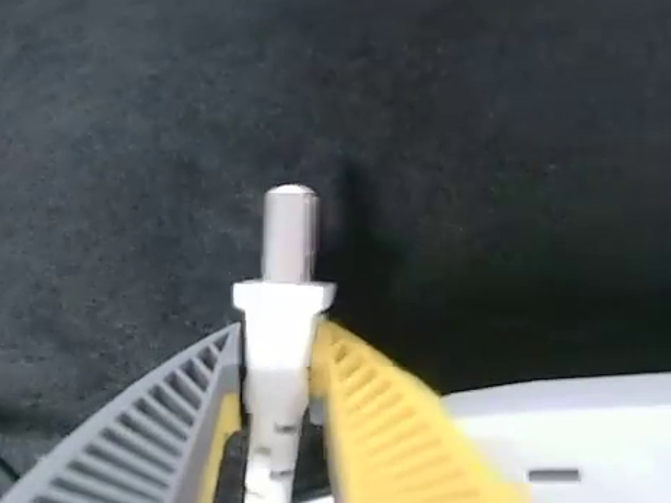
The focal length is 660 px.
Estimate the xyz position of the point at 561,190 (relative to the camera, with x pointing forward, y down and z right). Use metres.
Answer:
(0.109, -0.010, 0.036)

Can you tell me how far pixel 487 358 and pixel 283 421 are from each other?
3.7cm

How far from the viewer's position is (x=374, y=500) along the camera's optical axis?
0.295 feet

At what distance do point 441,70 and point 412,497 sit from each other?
0.07 meters

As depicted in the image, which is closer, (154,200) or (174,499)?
(174,499)

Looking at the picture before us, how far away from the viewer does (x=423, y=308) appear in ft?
0.38

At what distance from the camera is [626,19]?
0.345 feet

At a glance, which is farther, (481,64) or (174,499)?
(481,64)

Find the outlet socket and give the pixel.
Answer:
(619,470)

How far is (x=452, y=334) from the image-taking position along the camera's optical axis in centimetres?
11.4

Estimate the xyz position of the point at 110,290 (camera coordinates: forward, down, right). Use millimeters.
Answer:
(125, 8, -44)

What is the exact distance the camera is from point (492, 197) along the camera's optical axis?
0.11 metres

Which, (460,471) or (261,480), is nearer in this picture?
(460,471)

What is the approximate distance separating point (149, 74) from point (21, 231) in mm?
41

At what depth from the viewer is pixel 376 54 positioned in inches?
4.43

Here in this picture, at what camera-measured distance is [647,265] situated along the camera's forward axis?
108 millimetres

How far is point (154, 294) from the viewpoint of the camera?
0.406ft

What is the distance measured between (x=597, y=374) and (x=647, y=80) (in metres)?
0.05
